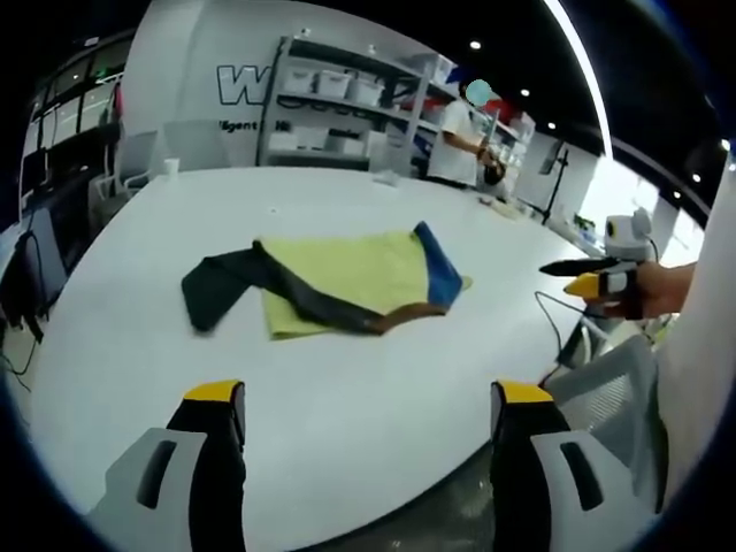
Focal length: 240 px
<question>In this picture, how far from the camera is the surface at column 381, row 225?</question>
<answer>598 millimeters.</answer>
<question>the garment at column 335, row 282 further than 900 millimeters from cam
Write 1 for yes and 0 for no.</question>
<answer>0</answer>
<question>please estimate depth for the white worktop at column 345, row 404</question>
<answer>207 millimeters.</answer>
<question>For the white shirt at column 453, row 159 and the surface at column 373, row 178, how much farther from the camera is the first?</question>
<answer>434 millimeters.</answer>
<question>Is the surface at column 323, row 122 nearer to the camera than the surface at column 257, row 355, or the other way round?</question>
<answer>The surface at column 257, row 355.</answer>
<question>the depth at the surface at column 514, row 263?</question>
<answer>620 millimeters.</answer>
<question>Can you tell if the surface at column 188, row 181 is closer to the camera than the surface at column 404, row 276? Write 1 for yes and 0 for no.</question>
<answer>0</answer>
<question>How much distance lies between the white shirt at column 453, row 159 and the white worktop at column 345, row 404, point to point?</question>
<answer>1721 millimeters.</answer>
